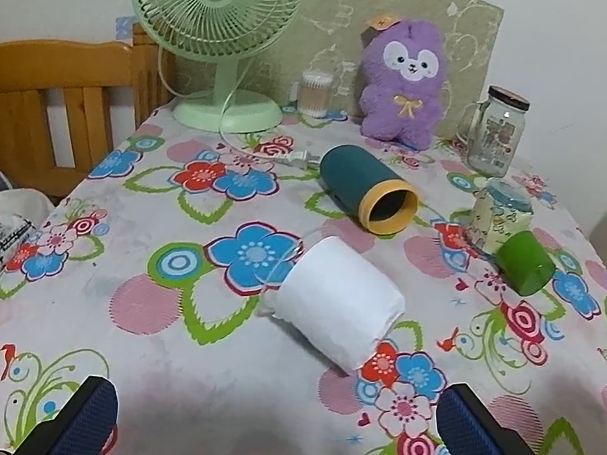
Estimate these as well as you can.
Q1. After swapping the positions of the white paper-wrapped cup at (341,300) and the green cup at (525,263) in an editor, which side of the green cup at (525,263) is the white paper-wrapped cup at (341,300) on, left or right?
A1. right

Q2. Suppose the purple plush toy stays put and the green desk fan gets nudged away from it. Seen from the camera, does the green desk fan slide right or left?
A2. left

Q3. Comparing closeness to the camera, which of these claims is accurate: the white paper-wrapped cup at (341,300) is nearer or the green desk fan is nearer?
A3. the white paper-wrapped cup is nearer

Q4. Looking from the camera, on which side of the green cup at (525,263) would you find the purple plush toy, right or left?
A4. left

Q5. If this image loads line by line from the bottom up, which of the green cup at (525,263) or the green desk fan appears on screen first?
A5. the green cup

